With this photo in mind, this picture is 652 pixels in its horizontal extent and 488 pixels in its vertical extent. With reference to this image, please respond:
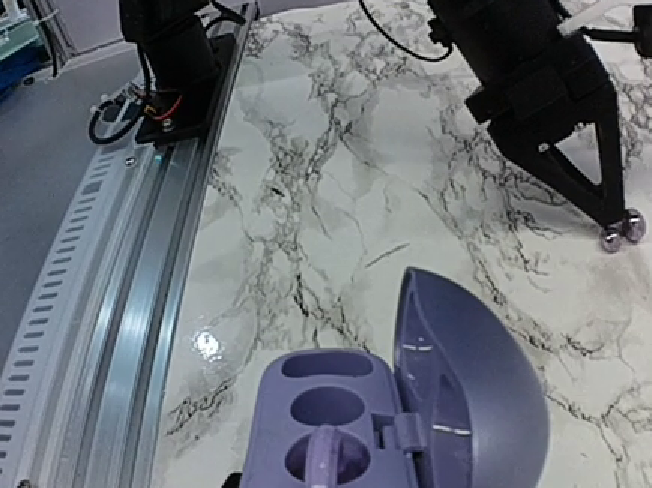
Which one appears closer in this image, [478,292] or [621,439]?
[621,439]

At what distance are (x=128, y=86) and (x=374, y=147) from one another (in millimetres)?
223

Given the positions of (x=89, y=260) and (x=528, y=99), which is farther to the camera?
(x=89, y=260)

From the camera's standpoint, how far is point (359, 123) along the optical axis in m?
0.384

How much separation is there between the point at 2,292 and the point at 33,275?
0.102 feet

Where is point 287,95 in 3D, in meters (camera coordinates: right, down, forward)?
(-0.033, -0.129, 0.438)

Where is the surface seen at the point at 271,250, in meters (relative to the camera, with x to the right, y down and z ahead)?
(-0.033, 0.004, 0.310)

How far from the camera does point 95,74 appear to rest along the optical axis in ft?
1.953

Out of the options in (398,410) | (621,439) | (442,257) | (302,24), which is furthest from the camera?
(302,24)

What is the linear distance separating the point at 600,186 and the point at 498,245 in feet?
0.222

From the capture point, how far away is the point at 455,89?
394 millimetres

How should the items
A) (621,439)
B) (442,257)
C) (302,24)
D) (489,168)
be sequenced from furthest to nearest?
(302,24) > (489,168) > (442,257) > (621,439)

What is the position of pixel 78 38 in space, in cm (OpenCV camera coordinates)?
(-35.5, -29.3, 64.5)

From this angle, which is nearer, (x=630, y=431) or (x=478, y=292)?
(x=630, y=431)

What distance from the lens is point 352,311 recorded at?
267 mm

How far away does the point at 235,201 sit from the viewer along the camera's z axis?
0.349 metres

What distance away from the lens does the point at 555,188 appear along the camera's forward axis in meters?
0.248

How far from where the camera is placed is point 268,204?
34.0 cm

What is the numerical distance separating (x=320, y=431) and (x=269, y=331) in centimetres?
19.2

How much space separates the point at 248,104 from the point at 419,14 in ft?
0.733

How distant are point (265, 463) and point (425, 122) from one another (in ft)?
1.087

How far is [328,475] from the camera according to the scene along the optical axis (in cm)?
7.0

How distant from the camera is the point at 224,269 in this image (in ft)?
1.005
